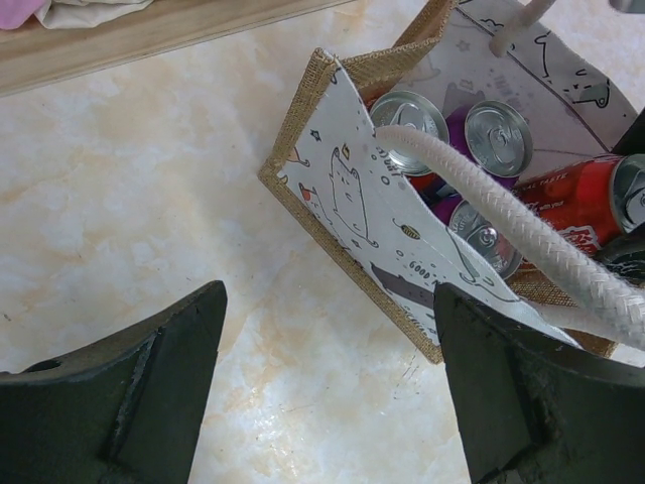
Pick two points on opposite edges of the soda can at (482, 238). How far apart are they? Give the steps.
Actual span ≈ 6.1 cm
Endpoints: (442, 200), (516, 270)
Span in pixels = √((516 − 442)² + (270 − 200)²) = 102 px
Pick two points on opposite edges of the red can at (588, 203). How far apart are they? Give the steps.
Actual span ≈ 5.0 cm
Endpoints: (576, 164), (602, 245)
Span in pixels = √((602 − 576)² + (245 − 164)²) = 85 px
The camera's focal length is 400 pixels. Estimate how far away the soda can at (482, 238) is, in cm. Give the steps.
Depth = focal length × actual span ÷ span in pixels = 400 × 6.1 ÷ 102 = 23.9 cm
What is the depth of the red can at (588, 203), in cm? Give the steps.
Depth = focal length × actual span ÷ span in pixels = 400 × 5.0 ÷ 85 = 23.5 cm
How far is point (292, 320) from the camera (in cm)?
30.5
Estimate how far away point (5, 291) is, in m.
0.254
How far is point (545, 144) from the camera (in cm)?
27.6
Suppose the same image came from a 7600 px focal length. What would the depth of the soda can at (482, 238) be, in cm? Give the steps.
Depth = focal length × actual span ÷ span in pixels = 7600 × 6.1 ÷ 102 = 454.5 cm
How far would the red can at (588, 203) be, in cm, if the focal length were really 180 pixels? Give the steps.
Depth = focal length × actual span ÷ span in pixels = 180 × 5.0 ÷ 85 = 10.6 cm
